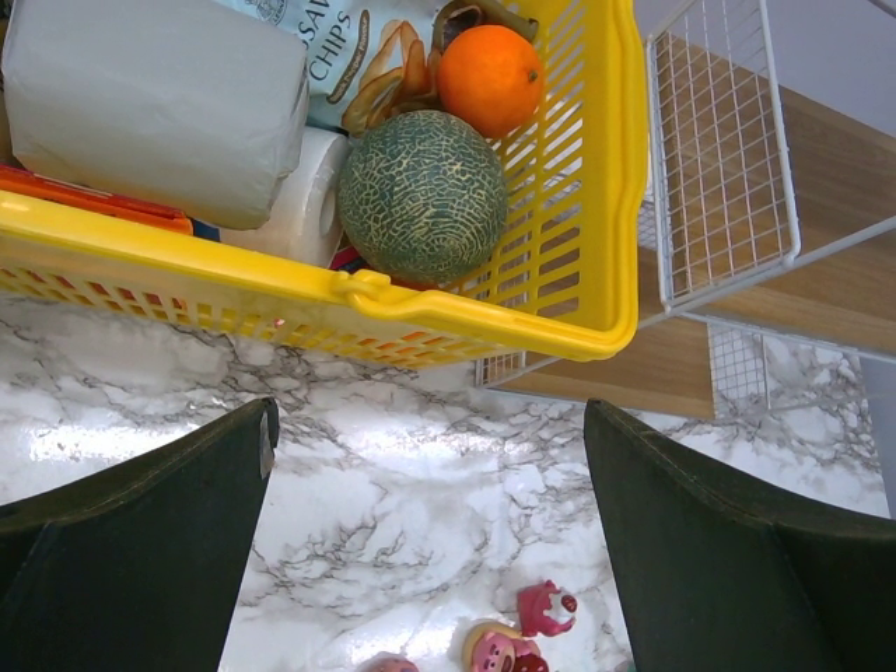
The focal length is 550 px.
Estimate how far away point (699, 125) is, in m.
0.336
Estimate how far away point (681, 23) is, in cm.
34.9
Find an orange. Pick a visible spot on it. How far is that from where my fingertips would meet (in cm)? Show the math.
Where the fingertips would meet: at (428, 412), depth ≈ 14.9 cm
Orange: at (490, 77), depth ≈ 36.8 cm
Ahead = object depth - fingertip depth = 36.8 - 14.9 = 21.9 cm
Right of the fingertips ≈ 3.3 cm
Down from the fingertips ≈ -19.8 cm
Straight-line distance = √(ahead² + right² + down²) = √(21.9² + 3.3² + (-19.8)²) = 29.7 cm
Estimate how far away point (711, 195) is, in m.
0.320
